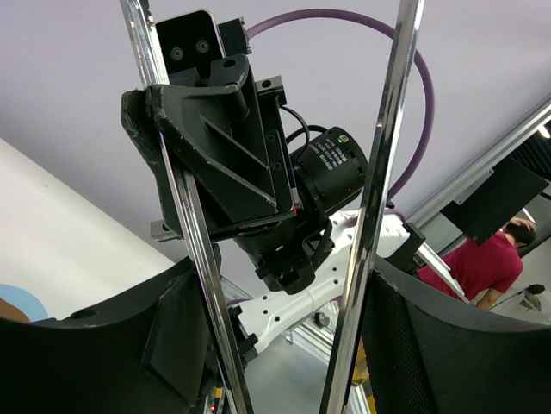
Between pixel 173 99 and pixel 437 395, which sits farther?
pixel 173 99

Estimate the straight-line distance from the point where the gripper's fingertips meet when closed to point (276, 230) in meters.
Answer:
0.102

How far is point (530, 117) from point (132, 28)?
80.0cm

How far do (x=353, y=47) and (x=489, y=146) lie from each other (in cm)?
36.3

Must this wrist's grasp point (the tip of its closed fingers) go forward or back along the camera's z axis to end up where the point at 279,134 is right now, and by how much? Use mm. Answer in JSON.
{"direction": "forward", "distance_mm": 46}

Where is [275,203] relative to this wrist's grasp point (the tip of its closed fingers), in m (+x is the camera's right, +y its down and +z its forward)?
(-0.003, -0.021, 0.004)

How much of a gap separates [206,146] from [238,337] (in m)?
0.392

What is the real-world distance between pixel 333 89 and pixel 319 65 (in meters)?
0.051

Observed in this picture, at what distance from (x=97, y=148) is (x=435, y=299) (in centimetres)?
72.2

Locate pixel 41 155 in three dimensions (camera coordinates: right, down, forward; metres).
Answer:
(-0.473, -0.103, 0.660)

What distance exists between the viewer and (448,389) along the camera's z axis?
0.060 meters

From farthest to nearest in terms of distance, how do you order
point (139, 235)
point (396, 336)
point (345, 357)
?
point (139, 235) → point (345, 357) → point (396, 336)

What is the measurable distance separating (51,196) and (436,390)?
0.690 m

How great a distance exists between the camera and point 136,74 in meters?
0.616

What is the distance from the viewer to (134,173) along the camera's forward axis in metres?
0.696

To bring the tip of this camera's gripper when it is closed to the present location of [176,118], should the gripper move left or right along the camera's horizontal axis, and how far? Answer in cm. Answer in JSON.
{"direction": "left", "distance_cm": 3.2}

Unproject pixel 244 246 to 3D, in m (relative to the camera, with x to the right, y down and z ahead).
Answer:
(-0.026, 0.029, 0.253)

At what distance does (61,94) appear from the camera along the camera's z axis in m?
0.619

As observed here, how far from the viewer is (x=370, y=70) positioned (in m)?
0.640

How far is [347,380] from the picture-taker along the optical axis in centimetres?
10.6

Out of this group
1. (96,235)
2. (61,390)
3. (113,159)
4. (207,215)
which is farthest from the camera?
(113,159)

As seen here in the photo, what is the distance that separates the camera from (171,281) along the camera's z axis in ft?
0.326

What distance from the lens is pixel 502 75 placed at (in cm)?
64.7

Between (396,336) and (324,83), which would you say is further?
(324,83)

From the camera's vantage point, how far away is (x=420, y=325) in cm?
6.9

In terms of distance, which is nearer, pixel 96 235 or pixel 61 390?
pixel 61 390

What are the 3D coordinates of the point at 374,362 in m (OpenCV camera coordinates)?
(0.029, 0.048, 0.103)
